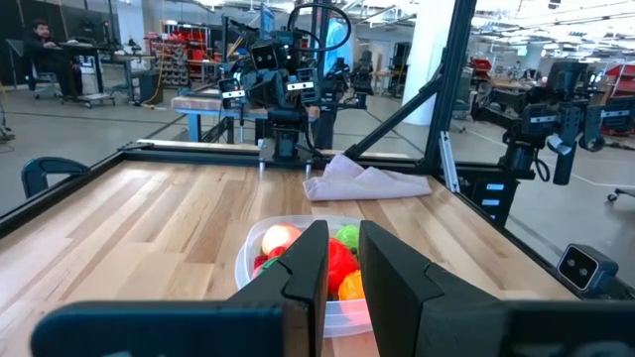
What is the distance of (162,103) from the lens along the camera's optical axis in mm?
4663

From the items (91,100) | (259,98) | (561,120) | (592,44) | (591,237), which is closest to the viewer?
(259,98)

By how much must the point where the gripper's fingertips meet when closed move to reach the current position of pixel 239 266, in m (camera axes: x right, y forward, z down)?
(-0.094, 0.224, 0.069)

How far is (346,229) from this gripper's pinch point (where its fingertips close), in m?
0.285

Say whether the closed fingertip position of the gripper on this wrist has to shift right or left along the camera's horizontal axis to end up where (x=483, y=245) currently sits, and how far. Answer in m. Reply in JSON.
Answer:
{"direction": "right", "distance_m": 0.236}

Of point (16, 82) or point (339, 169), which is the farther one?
point (16, 82)

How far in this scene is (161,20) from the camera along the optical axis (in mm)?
4426

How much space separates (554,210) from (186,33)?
15.854 feet

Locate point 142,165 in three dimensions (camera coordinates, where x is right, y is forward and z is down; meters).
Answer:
(-0.383, 0.688, -0.035)

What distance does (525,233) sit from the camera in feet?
7.068

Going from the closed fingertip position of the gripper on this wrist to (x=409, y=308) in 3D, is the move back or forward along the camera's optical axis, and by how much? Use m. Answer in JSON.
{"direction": "back", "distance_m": 0.045}

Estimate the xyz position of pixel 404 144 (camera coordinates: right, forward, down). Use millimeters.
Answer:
(832, 3177, -367)

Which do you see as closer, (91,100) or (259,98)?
(259,98)

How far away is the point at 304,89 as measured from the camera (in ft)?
1.817

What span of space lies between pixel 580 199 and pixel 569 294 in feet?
10.228

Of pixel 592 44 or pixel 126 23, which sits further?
pixel 126 23

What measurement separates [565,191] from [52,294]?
365.1 centimetres

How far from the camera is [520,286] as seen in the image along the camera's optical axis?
40.1 cm

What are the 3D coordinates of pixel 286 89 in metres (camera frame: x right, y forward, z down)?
(-0.061, 0.581, -0.166)

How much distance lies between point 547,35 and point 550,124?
450.4cm

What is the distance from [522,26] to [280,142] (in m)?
4.746

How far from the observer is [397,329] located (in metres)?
0.071

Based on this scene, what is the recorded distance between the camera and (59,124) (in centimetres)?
340.6

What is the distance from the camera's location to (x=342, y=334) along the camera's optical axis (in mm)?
294

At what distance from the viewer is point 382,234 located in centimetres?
9.3

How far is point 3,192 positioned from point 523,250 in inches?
108.29

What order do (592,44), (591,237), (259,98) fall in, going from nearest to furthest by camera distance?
(259,98) → (591,237) → (592,44)
